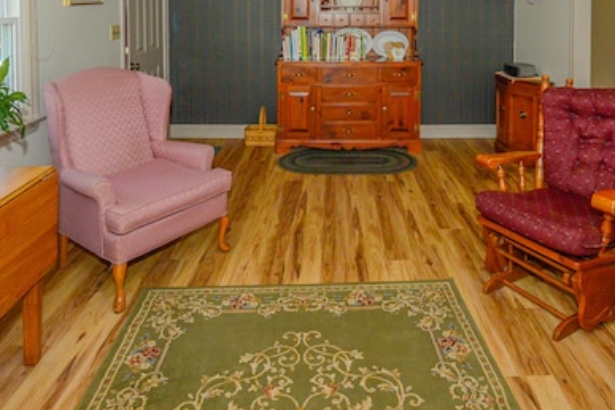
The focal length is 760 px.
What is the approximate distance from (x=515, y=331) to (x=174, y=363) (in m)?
1.41

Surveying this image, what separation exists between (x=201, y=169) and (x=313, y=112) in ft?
9.98

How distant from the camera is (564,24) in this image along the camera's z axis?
5964 millimetres

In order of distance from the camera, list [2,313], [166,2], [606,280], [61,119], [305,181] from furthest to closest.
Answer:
1. [166,2]
2. [305,181]
3. [61,119]
4. [606,280]
5. [2,313]

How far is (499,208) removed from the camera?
11.3 ft

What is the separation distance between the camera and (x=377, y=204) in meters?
5.28

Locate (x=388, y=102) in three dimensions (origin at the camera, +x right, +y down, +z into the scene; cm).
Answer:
(76, -96, 709)

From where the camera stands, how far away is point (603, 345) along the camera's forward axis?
3036mm

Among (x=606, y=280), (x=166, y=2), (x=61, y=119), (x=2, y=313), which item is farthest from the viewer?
(x=166, y=2)

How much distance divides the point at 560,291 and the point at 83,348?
2.17 metres

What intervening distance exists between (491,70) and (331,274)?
4514mm

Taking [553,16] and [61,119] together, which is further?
[553,16]

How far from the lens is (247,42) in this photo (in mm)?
7638

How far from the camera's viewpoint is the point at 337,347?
3.03 m

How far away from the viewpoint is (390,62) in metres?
7.04

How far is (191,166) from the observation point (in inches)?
167

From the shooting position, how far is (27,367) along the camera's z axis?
2.92 meters

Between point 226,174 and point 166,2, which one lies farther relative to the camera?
point 166,2

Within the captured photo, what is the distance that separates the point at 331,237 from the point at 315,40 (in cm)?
328

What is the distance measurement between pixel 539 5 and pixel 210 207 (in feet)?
13.3

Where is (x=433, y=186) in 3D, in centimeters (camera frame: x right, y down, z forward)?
(96, -14, 576)

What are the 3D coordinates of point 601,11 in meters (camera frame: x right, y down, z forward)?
(2.94, -1.93, 7.48)
